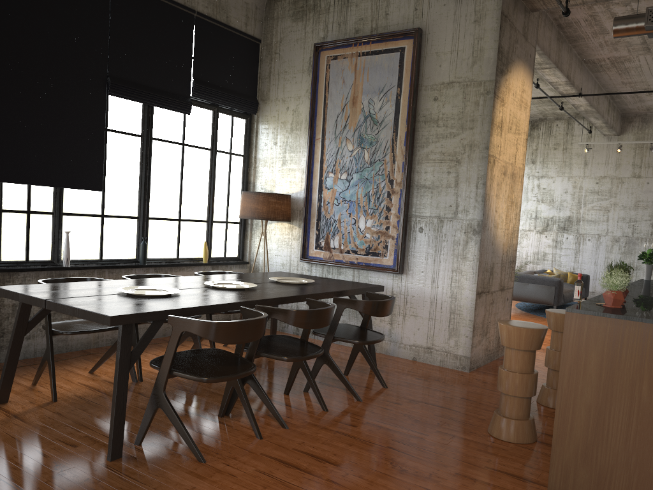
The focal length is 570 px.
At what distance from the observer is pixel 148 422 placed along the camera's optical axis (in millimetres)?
4077

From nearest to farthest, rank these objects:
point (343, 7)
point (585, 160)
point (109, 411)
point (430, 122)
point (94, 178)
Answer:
point (109, 411) → point (94, 178) → point (430, 122) → point (343, 7) → point (585, 160)

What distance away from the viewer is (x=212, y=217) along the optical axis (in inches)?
326

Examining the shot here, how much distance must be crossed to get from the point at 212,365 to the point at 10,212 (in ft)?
10.8

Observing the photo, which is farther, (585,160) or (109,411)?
(585,160)

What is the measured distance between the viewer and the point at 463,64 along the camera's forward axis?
686 centimetres

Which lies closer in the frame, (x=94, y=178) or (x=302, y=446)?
(x=302, y=446)

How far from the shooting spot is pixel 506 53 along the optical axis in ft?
22.6

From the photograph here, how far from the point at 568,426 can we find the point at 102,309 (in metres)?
3.28

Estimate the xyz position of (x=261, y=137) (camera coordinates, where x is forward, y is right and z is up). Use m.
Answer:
(8.74, -1.00, 1.94)

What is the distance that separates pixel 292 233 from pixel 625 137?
39.1ft

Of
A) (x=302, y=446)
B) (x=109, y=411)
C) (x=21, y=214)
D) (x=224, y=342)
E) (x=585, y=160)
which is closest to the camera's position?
(x=224, y=342)

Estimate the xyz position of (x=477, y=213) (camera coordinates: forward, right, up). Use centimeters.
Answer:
(680, 182, 60)

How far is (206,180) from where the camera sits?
8178 millimetres

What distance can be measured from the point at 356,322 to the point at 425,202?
1.90 metres

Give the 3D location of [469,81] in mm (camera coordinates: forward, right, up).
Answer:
(6821, 1728, 2194)

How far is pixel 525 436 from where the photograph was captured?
184 inches

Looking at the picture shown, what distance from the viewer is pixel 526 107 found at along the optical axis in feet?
25.3

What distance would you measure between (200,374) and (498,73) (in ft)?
16.5

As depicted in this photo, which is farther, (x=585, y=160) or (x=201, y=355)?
(x=585, y=160)

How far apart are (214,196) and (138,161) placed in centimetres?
139

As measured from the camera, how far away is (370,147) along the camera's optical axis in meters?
7.57

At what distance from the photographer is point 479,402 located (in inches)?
226
